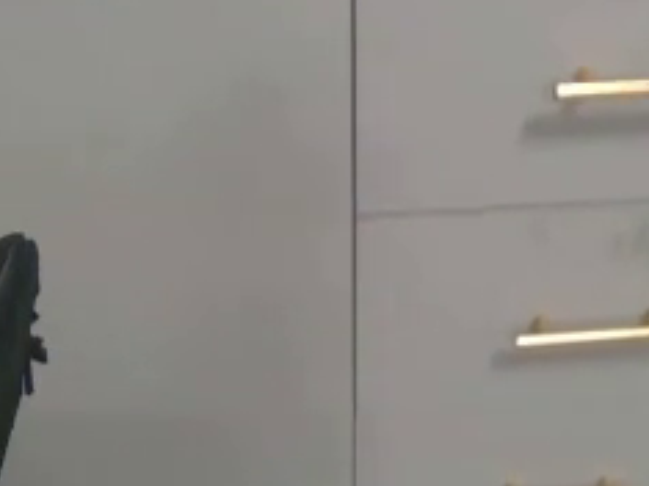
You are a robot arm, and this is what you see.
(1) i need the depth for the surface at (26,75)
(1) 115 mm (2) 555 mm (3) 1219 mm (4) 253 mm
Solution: (2) 555 mm
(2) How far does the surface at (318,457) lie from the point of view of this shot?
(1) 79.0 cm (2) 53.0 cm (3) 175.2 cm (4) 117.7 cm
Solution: (1) 79.0 cm
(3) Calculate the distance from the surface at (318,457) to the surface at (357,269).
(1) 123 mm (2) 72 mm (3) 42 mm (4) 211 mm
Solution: (4) 211 mm
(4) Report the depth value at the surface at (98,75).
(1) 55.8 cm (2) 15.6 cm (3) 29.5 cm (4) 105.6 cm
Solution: (1) 55.8 cm
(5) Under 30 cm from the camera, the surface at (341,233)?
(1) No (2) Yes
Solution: (1) No
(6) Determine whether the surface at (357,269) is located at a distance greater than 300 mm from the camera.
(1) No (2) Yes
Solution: (2) Yes
